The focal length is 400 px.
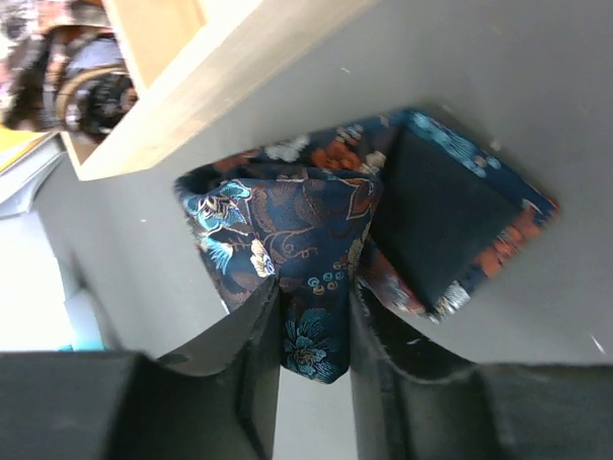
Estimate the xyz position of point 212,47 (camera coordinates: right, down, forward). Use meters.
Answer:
(-0.032, -0.063, 0.136)

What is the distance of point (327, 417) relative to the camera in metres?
0.23

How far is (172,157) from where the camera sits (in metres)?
0.27

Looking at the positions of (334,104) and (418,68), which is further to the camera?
(334,104)

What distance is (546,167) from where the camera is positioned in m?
0.12

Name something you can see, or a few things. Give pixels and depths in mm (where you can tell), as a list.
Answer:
- wooden compartment box (238, 80): 177 mm
- dark navy tie (299, 217)

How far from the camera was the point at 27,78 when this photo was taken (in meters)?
0.20

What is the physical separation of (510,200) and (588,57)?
4.3cm

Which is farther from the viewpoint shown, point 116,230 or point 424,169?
point 116,230

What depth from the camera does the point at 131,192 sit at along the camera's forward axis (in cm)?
32.6

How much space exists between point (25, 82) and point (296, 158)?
14.4 cm

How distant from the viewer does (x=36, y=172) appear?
438mm

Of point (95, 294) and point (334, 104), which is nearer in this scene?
point (334, 104)

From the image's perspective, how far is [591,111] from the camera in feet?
0.35

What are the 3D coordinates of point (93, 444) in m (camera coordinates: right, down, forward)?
(-0.017, 0.017, 0.032)

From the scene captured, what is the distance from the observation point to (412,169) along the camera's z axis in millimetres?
141

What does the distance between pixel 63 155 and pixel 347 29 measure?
0.37m

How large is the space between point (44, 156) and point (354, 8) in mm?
396
